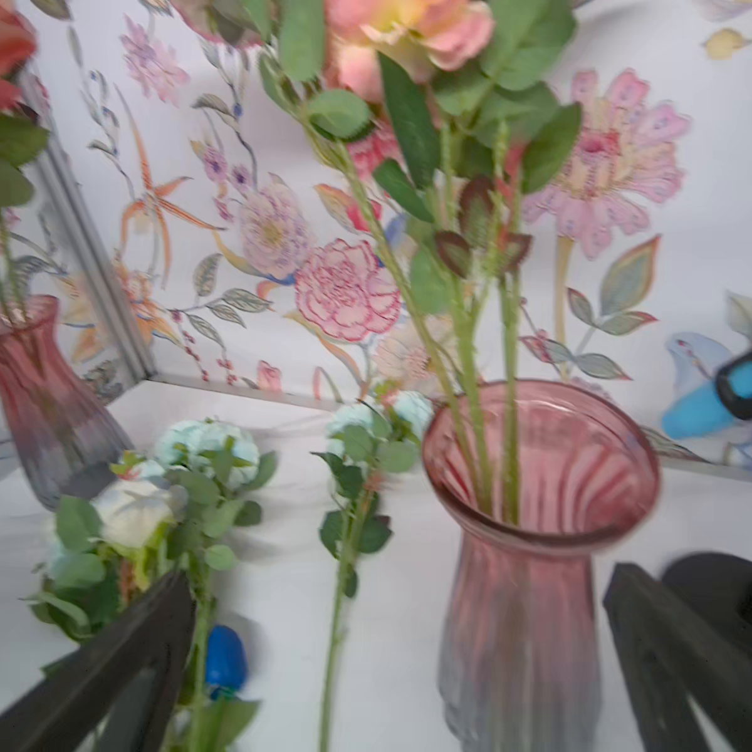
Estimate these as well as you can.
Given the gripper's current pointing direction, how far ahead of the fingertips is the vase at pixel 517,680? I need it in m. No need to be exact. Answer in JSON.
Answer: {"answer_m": 0.06}
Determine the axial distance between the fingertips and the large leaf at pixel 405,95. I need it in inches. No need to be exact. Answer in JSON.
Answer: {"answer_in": 5}
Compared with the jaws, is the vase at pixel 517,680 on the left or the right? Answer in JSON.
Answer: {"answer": "right"}
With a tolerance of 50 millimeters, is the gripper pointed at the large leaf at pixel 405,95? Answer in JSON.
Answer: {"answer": false}
